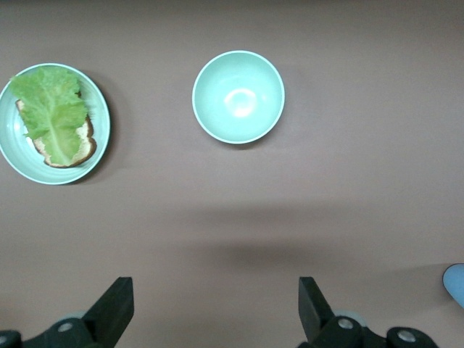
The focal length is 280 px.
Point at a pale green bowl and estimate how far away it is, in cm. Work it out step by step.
Pixel: (239, 93)
Opposite edges: (192, 97), (284, 97)
Size in pixels = 284 - 192 = 92 px
Physical size ≈ 13.6 cm
Depth = focal length · physical size / size in pixels = 280 · 13.6 / 92 = 41.4 cm
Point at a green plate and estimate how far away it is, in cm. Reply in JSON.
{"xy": [17, 146], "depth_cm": 47.7}
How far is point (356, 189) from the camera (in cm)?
45.6
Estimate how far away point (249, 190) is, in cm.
46.8
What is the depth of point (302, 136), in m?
0.46
